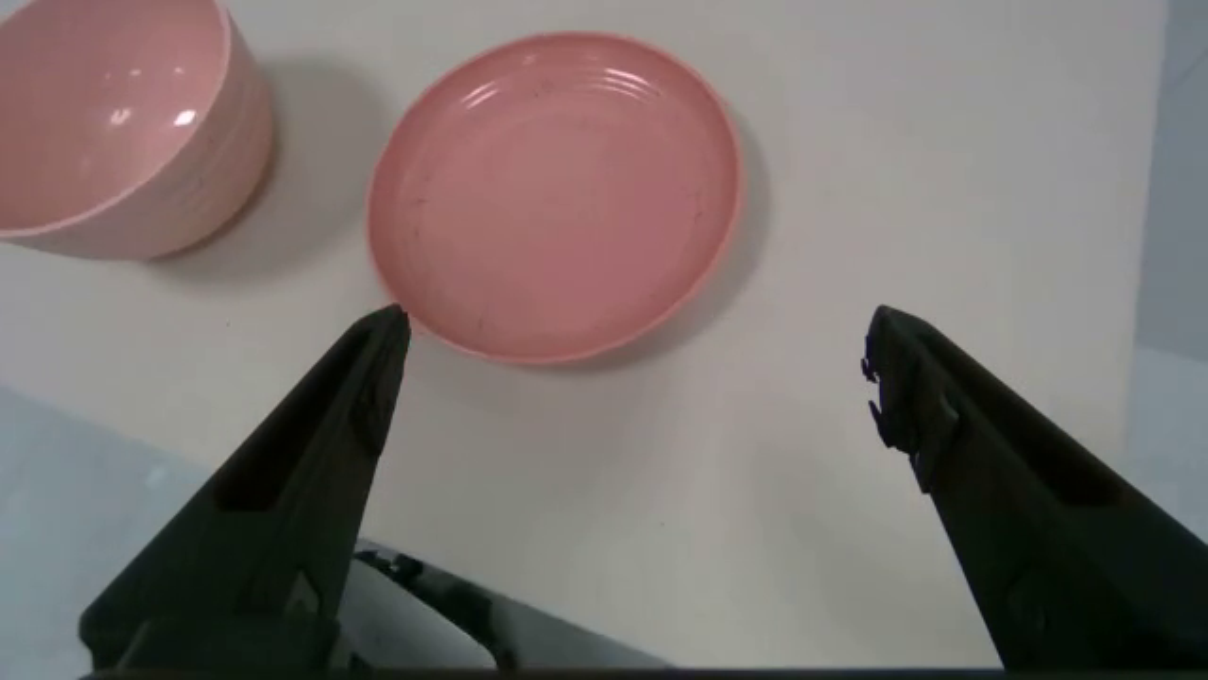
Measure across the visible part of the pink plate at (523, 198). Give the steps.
Physical size: about 16.9 cm
Opposite edges: (369, 198), (740, 198)
Size in pixels = 740 - 369 = 371 px
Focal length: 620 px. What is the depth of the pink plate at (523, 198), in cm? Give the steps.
Depth = focal length * physical size / size in pixels = 620 * 16.9 / 371 = 28.2 cm
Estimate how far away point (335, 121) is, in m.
0.330
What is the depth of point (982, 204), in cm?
25.5
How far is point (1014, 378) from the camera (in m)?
0.228
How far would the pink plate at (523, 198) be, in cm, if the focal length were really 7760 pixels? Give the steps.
Depth = focal length * physical size / size in pixels = 7760 * 16.9 / 371 = 353.5 cm
